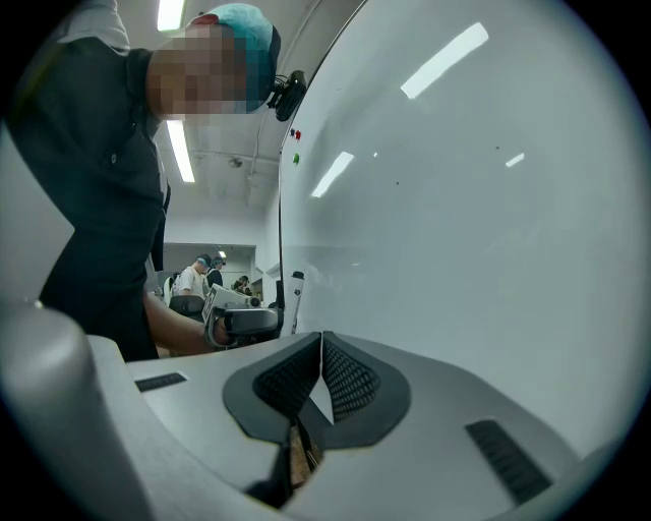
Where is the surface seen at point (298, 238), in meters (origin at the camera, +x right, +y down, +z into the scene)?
(-0.067, -0.050, 0.369)

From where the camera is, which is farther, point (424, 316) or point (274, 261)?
point (274, 261)

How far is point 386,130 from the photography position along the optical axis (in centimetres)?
13.4

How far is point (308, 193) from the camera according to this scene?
1.044 feet

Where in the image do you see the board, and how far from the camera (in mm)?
(458, 205), 85 mm

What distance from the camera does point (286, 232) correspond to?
46.5 cm

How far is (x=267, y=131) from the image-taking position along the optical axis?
161.2 centimetres

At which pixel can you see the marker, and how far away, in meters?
(297, 296), 0.164 meters

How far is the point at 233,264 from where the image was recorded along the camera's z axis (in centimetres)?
390.7

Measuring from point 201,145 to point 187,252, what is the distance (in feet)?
9.304

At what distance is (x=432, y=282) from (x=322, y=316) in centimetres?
20.3

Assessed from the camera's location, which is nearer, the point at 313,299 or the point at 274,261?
the point at 313,299

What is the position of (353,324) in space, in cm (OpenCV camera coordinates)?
(3.6, 8.5, 19.1)

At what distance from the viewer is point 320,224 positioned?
27.0 centimetres

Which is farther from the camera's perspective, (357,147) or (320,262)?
(320,262)

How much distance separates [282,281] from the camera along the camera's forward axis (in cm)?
49.9

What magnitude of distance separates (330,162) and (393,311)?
24.6 cm

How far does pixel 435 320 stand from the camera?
0.099 m

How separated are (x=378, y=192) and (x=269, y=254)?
3.076 m
